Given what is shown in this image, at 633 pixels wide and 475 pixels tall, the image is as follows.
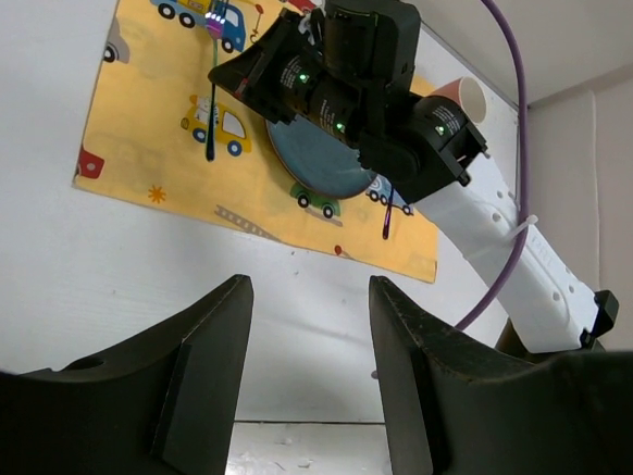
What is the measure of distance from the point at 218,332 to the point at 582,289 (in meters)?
0.358

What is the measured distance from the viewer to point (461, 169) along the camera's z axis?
1.078 ft

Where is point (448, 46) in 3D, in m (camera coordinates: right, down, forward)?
(0.271, -0.392, 0.859)

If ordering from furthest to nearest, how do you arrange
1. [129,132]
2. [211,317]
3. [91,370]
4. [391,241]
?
[391,241] > [129,132] > [211,317] > [91,370]

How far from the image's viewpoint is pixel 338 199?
0.579 meters

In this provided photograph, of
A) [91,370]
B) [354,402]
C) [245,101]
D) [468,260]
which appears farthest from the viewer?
[354,402]

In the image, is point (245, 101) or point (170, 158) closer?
point (245, 101)

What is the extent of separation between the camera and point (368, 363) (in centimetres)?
61.9

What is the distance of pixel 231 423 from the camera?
0.399 feet

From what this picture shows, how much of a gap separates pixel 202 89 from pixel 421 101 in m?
0.270

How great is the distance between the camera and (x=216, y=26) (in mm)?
515

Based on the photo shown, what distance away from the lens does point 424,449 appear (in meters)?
0.071

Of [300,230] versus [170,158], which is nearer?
[170,158]

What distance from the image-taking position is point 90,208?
415 mm

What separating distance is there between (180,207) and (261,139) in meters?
0.139

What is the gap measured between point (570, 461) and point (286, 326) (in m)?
0.516

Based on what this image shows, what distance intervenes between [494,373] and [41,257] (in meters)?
0.424

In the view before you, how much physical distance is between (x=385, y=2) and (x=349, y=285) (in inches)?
15.20

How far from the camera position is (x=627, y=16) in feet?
2.463

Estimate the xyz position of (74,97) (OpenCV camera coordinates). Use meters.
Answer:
(-0.236, -0.137, 0.415)

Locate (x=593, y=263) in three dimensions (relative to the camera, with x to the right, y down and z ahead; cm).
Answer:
(56.0, 5.3, 84.2)

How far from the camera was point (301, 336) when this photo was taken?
552 mm

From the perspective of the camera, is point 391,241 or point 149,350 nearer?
point 149,350
